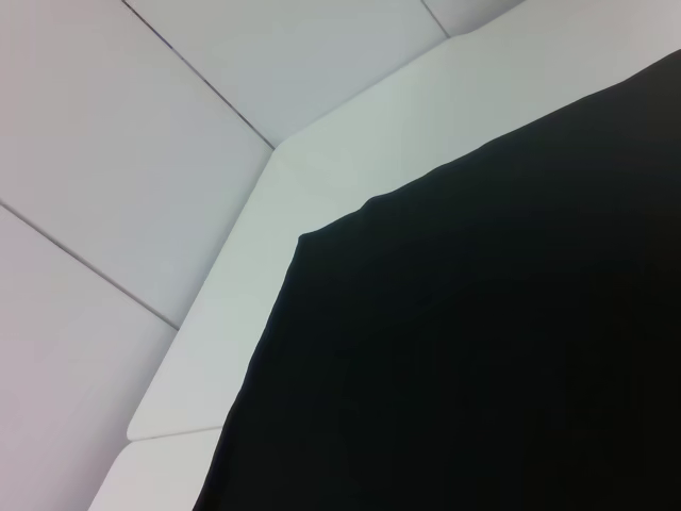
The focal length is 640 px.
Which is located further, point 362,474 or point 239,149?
point 239,149

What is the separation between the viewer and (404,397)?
0.505 metres

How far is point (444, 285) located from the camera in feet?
1.837

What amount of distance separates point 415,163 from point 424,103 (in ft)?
0.422

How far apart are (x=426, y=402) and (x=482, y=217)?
0.187 metres

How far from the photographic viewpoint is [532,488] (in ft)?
1.239

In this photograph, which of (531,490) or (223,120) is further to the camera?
(223,120)

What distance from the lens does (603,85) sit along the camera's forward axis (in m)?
0.589

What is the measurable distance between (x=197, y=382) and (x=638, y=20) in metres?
0.621

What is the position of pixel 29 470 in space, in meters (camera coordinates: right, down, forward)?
(-0.387, 0.259, 0.791)

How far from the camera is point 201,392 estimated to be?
770 mm

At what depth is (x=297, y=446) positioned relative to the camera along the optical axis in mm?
562

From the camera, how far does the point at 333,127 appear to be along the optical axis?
103.9 centimetres

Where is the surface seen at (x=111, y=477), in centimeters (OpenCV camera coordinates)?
(-28.9, 27.0, 79.6)

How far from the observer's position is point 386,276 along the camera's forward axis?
2.087 feet

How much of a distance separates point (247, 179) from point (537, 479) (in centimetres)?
85.7

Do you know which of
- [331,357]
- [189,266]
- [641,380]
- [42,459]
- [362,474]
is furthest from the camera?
[189,266]

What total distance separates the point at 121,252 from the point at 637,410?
2.493 feet

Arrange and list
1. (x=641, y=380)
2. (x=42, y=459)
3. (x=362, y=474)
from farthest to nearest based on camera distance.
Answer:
(x=42, y=459) > (x=362, y=474) > (x=641, y=380)

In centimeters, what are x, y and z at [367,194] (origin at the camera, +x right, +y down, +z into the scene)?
(2.5, -7.7, 79.4)

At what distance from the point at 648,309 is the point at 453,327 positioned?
15.5 centimetres

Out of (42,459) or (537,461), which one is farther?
(42,459)

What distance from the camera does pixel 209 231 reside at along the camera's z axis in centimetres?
105.7
